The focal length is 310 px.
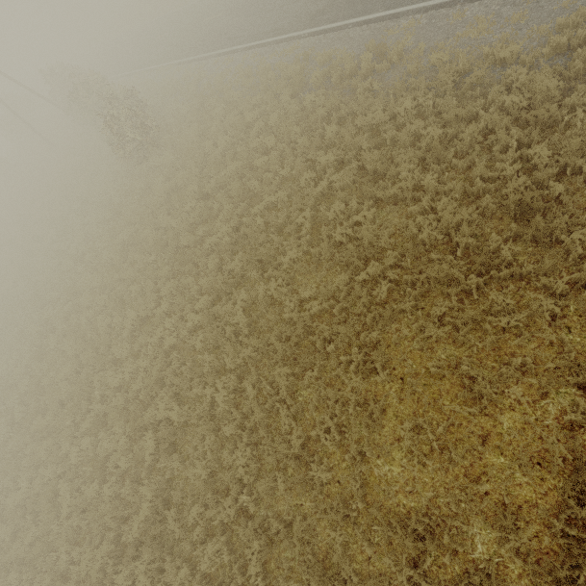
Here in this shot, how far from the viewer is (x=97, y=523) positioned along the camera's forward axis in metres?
8.48

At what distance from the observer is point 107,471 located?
9.04 metres

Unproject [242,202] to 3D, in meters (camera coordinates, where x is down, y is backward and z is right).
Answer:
(-3.42, -11.67, -1.89)

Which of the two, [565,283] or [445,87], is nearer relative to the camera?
[565,283]

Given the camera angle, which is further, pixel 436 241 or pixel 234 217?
pixel 234 217

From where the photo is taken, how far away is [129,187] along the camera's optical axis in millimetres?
16177

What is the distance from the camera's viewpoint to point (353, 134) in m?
9.43

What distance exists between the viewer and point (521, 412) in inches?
214

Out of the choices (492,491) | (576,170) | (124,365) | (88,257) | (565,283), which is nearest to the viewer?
(492,491)

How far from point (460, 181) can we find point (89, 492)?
13183 mm

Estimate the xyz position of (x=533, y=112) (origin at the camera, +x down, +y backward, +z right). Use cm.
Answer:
(-407, -696, 542)

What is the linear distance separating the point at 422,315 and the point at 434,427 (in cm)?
232

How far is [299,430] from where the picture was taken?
7.20 m

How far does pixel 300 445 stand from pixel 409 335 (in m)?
3.47

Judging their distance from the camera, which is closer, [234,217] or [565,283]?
[565,283]

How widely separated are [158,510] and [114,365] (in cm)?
571

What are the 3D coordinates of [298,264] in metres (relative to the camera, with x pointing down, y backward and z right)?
(-0.84, -8.99, 0.17)

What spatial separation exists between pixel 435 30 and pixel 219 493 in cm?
1530

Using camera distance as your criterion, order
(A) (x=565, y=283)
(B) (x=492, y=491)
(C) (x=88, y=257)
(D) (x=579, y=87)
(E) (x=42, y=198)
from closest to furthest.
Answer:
(B) (x=492, y=491) → (A) (x=565, y=283) → (D) (x=579, y=87) → (C) (x=88, y=257) → (E) (x=42, y=198)

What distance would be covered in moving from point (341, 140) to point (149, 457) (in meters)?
11.1

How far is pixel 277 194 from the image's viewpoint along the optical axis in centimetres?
1006

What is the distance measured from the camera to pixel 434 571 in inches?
203
